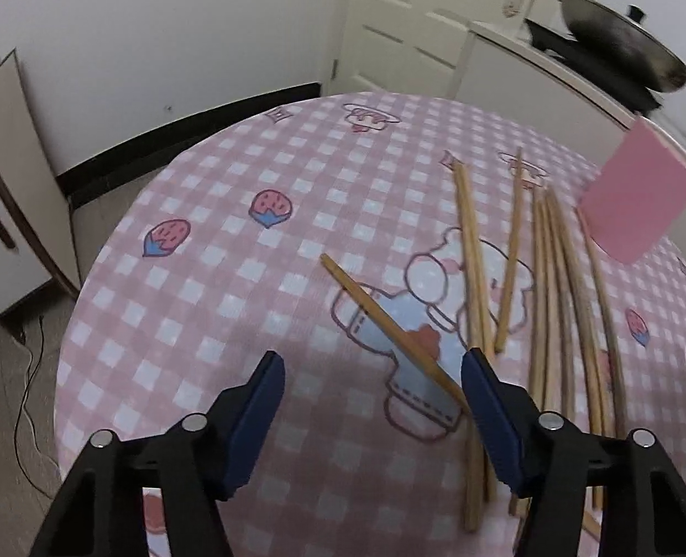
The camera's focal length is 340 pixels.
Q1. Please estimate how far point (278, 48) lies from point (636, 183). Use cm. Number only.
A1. 154.9

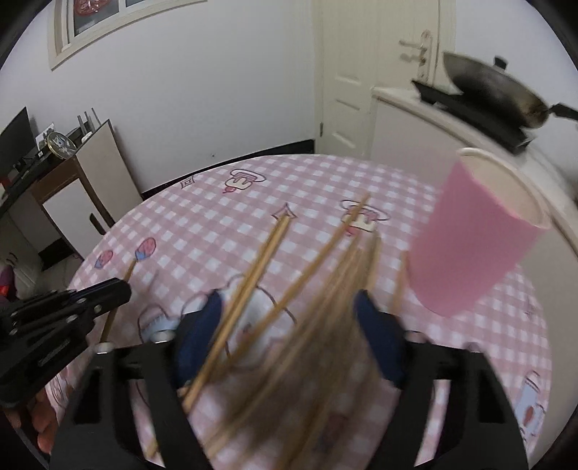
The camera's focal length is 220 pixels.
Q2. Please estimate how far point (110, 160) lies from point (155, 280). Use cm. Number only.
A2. 112.8

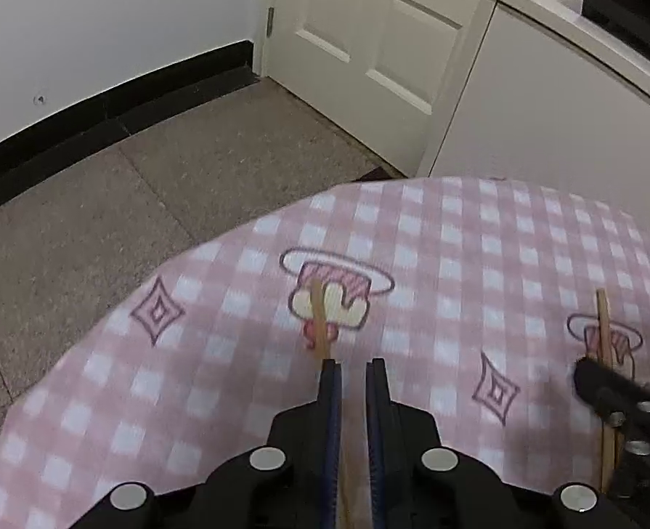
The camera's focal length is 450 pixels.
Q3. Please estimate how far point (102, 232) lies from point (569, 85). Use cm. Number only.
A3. 105.4

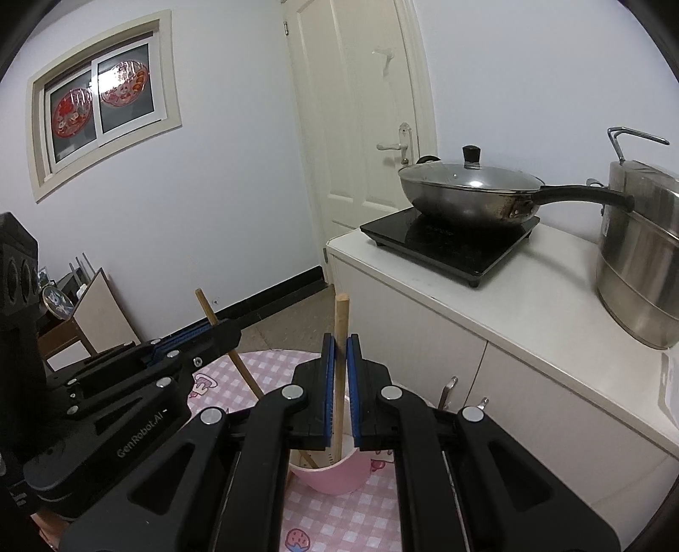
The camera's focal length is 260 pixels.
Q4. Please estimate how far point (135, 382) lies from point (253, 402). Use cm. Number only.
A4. 28.5

